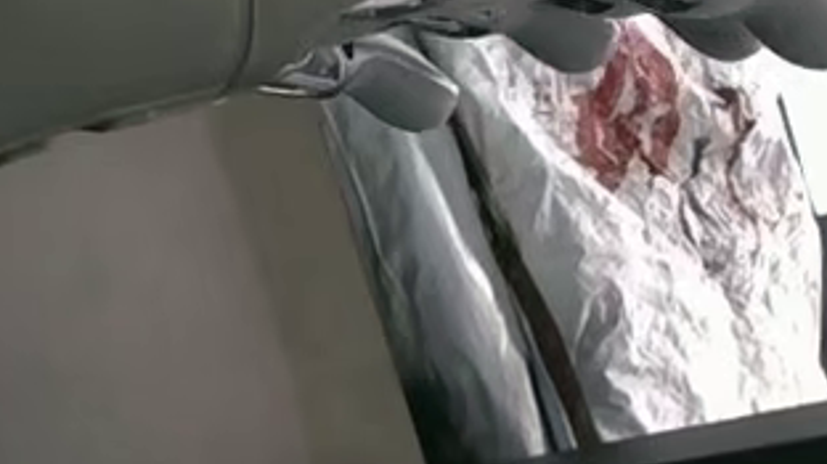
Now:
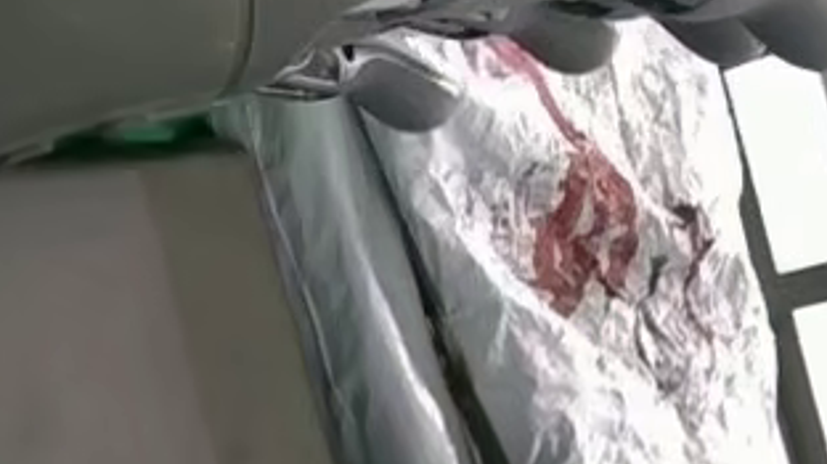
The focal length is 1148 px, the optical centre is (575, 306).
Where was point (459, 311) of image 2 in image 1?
[505, 181]
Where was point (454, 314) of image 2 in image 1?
[500, 184]
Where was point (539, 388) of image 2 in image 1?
[586, 255]
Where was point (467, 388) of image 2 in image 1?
[515, 259]
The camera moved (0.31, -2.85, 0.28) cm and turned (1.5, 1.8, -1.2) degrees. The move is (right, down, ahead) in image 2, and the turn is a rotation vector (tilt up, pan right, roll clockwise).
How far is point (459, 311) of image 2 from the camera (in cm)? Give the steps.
Same point in image 1: (505, 181)
Lens distortion: small
Corrected for the turn = (505, 181) rotated by (-1.5, -1.8, 1.2) degrees = (471, 209)
Disparity in y = 209 - 311 = -102 px
Pixels from centre = 209 - 306 = -97 px
Depth = (focal length × move down - pixels from centre × move ahead) / disparity = (1148 × (-2.85) - (-97) × 0.28) / (-102) = (-3271.8 - (-27.16)) / (-102) = -3244.64 / (-102) = 31.8 cm
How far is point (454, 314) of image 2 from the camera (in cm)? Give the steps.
Same point in image 1: (500, 184)
Lens distortion: small
Corrected for the turn = (500, 184) rotated by (-1.5, -1.8, 1.2) degrees = (466, 212)
Disparity in y = 212 - 314 = -102 px
Pixels from centre = 212 - 306 = -94 px
Depth = (focal length × move down - pixels from centre × move ahead) / disparity = (1148 × (-2.85) - (-94) × 0.28) / (-102) = (-3271.8 - (-26.32)) / (-102) = -3245.48 / (-102) = 31.8 cm
